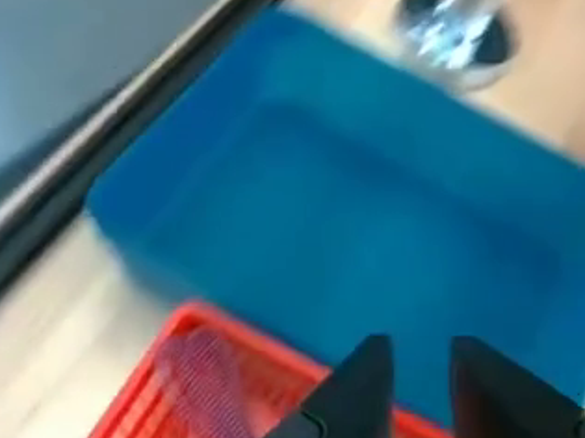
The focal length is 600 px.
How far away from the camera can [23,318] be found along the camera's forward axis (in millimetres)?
313

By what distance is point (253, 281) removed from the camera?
34.7 centimetres

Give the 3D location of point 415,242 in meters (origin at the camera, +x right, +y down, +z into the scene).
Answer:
(0.078, 0.015, 0.376)

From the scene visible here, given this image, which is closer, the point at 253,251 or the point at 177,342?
the point at 177,342

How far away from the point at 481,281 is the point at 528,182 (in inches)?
2.72

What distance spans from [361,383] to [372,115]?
329 millimetres

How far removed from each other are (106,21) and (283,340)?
1419 millimetres

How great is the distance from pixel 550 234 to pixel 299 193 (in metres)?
0.168

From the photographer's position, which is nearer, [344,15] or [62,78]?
[344,15]

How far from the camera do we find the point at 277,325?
33.5cm

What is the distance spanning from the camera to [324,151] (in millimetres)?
402

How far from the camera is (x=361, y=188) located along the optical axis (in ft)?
1.284

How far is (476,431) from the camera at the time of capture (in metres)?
0.085

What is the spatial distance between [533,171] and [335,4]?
0.705 feet

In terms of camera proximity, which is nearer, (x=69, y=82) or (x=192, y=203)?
(x=192, y=203)

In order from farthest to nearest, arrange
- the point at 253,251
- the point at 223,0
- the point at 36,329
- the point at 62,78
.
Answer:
the point at 62,78 → the point at 223,0 → the point at 253,251 → the point at 36,329

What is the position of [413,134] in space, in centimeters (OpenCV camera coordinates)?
(7.9, -5.5, 38.9)

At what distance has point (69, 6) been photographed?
1.570 meters

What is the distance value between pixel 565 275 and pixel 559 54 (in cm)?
22.0

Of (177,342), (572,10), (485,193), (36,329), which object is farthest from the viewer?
(572,10)

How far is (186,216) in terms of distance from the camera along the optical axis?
362 mm

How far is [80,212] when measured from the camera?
13.71 inches

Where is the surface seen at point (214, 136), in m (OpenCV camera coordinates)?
(-0.046, -0.050, 0.380)
